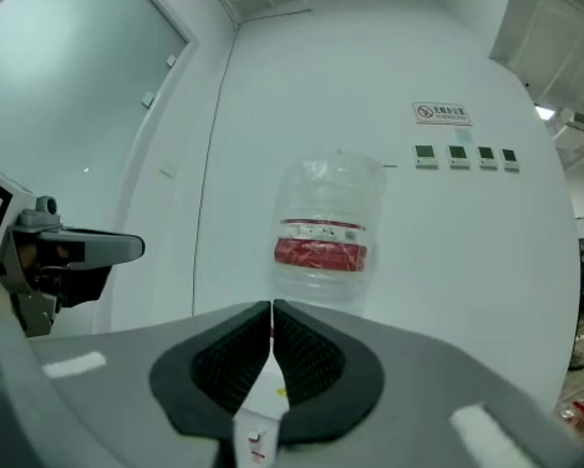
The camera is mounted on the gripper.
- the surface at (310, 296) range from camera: 391 millimetres
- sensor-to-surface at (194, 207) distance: 814 millimetres
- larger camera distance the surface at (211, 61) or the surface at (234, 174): The surface at (211, 61)
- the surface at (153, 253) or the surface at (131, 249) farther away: The surface at (153, 253)
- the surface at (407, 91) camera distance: 650 millimetres
